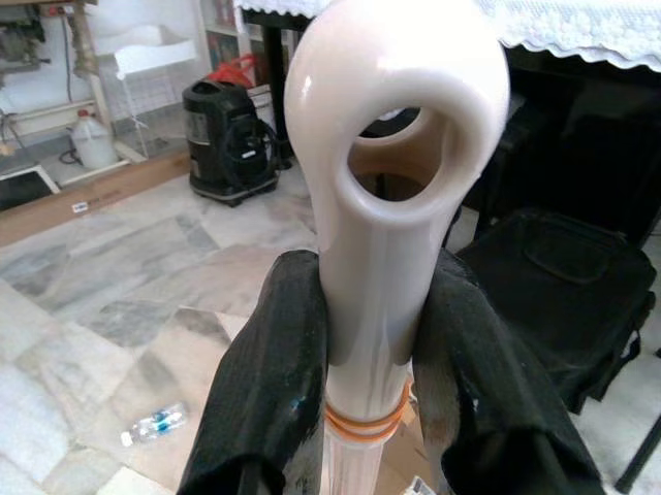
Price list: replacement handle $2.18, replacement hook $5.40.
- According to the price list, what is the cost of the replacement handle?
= The replacement handle costs $2.18.
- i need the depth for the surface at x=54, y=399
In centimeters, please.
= 93.5
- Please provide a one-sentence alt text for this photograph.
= A black gripper holds a glossy, pale handle with a hole through its rounded end above a marble-patterned floor.
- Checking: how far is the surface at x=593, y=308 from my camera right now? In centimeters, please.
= 89.3
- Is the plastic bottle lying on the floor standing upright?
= No, the bottle is lying on its side.
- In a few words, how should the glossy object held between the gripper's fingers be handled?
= Grip the shaft firmly and upright.
